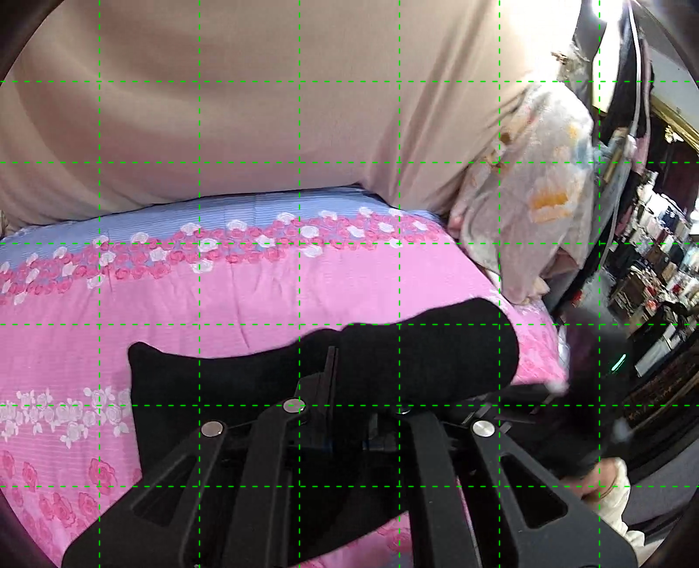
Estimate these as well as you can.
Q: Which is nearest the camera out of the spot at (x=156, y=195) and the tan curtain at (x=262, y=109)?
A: The tan curtain at (x=262, y=109)
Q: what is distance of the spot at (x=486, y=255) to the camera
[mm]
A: About 626 mm
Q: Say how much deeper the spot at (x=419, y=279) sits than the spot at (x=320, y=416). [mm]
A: About 431 mm
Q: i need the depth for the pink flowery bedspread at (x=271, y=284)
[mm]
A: About 397 mm
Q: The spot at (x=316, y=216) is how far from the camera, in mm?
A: About 562 mm
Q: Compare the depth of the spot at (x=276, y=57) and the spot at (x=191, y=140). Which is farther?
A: The spot at (x=191, y=140)
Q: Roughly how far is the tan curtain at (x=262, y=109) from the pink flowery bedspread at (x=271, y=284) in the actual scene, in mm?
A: About 283 mm
